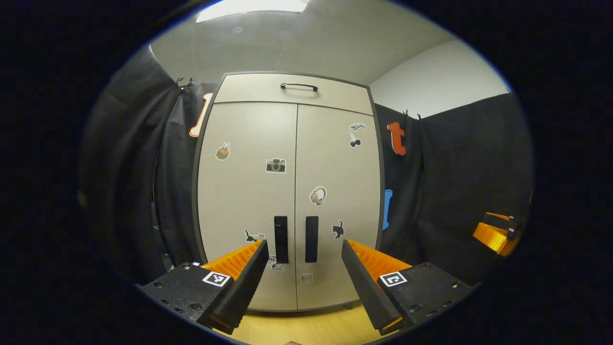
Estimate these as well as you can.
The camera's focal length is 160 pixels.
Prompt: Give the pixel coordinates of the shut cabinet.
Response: [249, 192]

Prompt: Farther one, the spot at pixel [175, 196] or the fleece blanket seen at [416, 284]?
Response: No fleece blanket visible.

